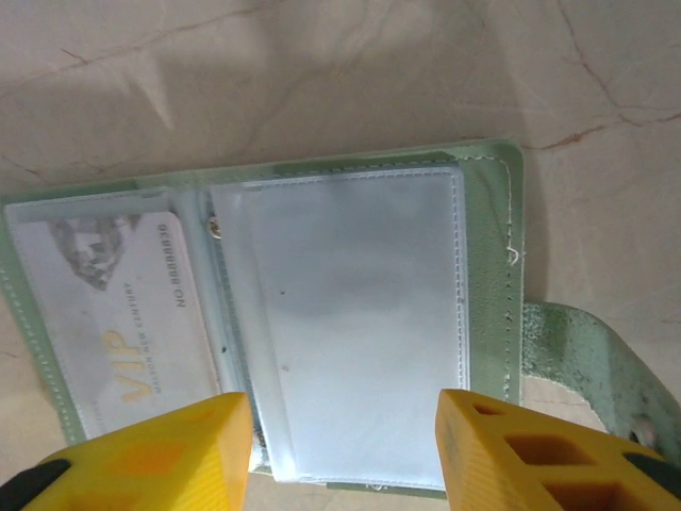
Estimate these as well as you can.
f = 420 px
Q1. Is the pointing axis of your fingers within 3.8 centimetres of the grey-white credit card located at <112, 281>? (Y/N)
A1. N

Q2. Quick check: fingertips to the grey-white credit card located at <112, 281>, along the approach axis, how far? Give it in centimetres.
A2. approximately 3.9 centimetres

